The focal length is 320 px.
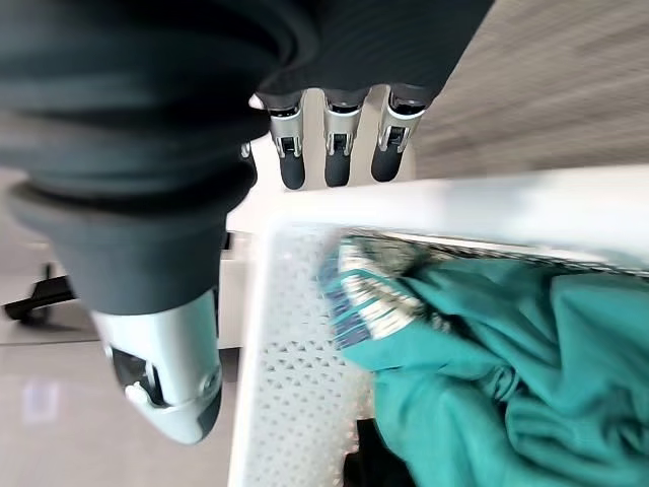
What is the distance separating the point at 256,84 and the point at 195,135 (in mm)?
19

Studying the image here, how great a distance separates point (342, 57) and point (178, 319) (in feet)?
0.241

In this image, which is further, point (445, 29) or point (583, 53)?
point (583, 53)

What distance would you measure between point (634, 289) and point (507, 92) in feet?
2.251

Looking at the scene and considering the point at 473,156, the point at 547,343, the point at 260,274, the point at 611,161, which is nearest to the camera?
the point at 547,343

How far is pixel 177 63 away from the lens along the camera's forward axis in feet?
0.154

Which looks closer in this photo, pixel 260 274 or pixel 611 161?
pixel 260 274

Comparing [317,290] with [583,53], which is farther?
[583,53]

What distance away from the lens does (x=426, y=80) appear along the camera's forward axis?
97mm

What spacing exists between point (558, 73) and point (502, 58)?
12.4 cm

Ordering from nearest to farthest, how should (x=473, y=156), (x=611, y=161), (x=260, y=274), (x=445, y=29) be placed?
(x=445, y=29) → (x=260, y=274) → (x=611, y=161) → (x=473, y=156)

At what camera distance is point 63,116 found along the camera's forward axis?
47 mm

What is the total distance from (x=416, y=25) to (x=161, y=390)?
0.104 meters

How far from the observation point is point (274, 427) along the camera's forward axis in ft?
0.865

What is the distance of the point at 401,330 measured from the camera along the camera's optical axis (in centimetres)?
17.5

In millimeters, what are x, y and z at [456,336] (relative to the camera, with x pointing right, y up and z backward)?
(74, -39, -159)

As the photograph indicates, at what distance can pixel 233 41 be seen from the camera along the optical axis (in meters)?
0.052

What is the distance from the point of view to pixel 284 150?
162mm

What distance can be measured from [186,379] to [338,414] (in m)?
0.244

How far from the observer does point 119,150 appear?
49 mm

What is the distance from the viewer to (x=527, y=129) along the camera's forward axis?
1.944ft

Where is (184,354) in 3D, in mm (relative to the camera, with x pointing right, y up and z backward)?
(-30, -23, -76)

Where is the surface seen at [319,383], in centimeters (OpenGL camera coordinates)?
(1.0, -10.6, -27.0)
